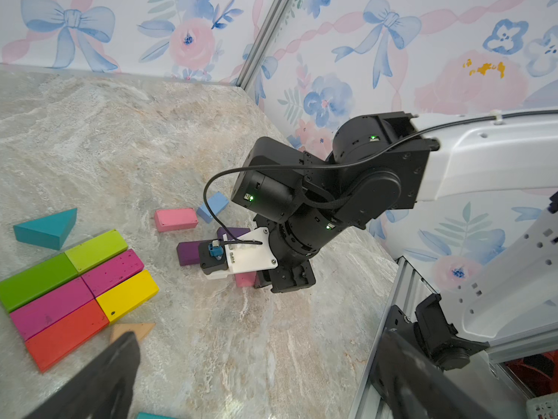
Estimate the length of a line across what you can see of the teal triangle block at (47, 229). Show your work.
Physical size ~ 3.7 cm
Edge pixels: (44, 217), (53, 249)
Size in pixels = sqrt((53 - 44)**2 + (249 - 217)**2) = 33 px
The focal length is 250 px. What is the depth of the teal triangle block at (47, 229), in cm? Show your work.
Distance from the camera = focal length * physical size / size in pixels = 250 * 3.7 / 33 = 28.0 cm
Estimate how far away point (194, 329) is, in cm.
31.8
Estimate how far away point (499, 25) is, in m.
0.496
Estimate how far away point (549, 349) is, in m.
0.564
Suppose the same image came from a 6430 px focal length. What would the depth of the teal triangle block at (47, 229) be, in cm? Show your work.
Distance from the camera = focal length * physical size / size in pixels = 6430 * 3.7 / 33 = 720.9 cm
